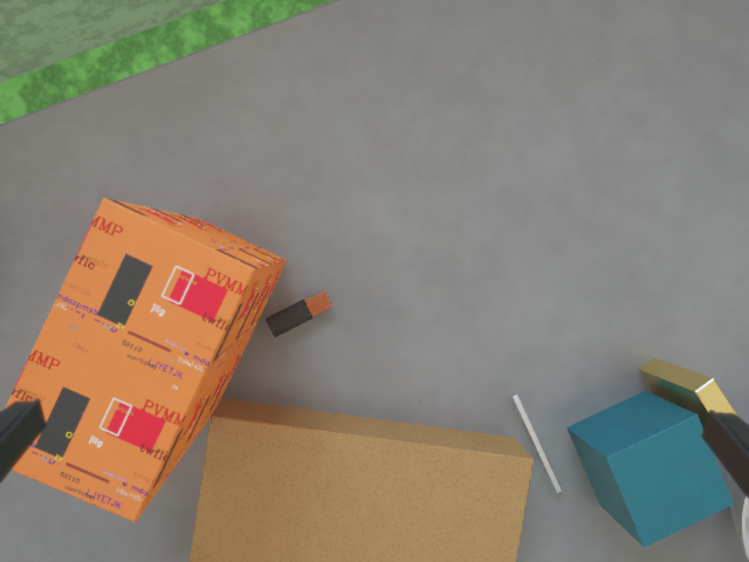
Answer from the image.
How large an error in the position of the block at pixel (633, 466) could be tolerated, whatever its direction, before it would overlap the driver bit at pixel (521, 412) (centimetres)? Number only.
2
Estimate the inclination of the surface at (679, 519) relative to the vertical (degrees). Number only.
90
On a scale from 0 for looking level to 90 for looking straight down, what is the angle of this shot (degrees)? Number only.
85
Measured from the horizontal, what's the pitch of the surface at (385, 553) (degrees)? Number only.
0
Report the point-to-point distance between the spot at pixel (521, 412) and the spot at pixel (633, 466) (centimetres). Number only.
8
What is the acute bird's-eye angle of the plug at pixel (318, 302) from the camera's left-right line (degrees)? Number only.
27
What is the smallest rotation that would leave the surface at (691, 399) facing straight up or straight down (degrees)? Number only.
90
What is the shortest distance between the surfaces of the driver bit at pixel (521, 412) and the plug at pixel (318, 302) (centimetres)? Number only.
14
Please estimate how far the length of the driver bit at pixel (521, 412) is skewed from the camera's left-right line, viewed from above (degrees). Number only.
65
